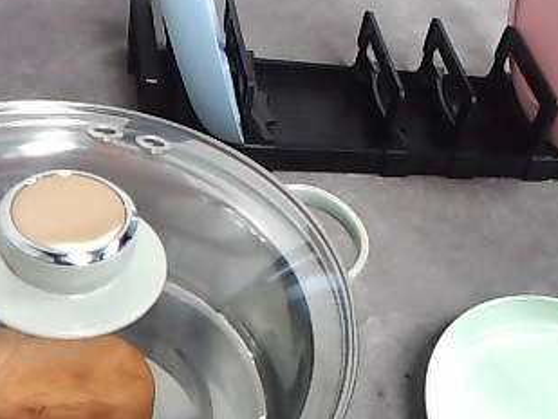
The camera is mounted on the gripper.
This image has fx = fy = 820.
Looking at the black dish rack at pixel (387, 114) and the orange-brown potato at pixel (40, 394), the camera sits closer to the orange-brown potato.
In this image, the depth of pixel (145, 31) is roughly 62.9 cm.
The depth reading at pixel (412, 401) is 51.5 cm.
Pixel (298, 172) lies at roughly 64.7 cm from the camera.
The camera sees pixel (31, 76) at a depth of 66.3 cm.
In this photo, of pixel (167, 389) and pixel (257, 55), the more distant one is pixel (257, 55).
